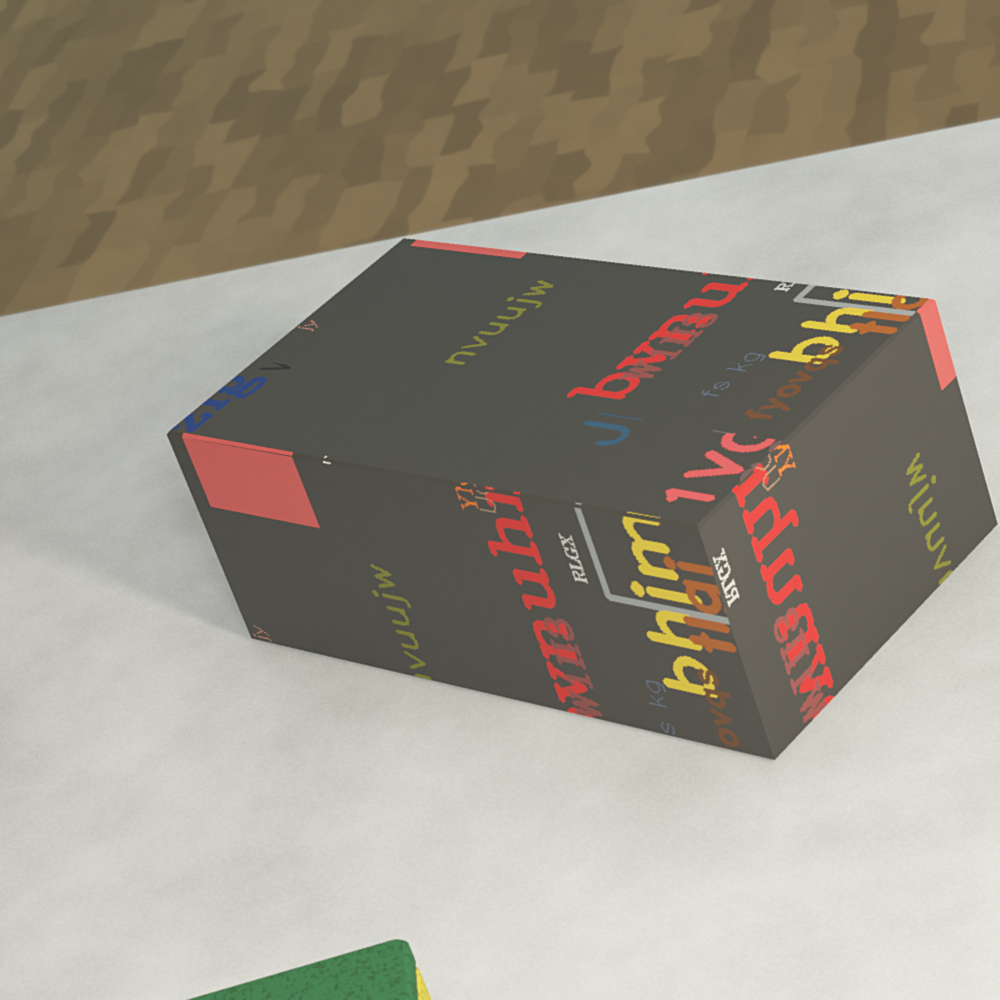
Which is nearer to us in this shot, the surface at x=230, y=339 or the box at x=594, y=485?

the box at x=594, y=485

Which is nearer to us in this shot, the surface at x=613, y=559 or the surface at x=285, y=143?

the surface at x=613, y=559

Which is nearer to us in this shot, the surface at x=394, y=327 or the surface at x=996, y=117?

the surface at x=394, y=327

